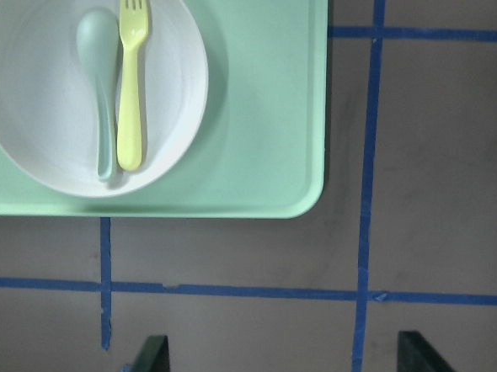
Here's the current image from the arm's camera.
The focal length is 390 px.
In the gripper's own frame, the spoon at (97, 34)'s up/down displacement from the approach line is 18.4 centimetres up.
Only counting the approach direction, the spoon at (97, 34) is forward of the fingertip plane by 19.2 centimetres.
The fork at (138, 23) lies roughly 29.8 centimetres from the fingertips.
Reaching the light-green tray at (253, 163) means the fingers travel 1.3 centimetres to the left, 7.3 centimetres up and 20.6 centimetres forward.
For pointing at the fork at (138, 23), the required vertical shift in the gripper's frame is up.
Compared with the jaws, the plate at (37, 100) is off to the left.
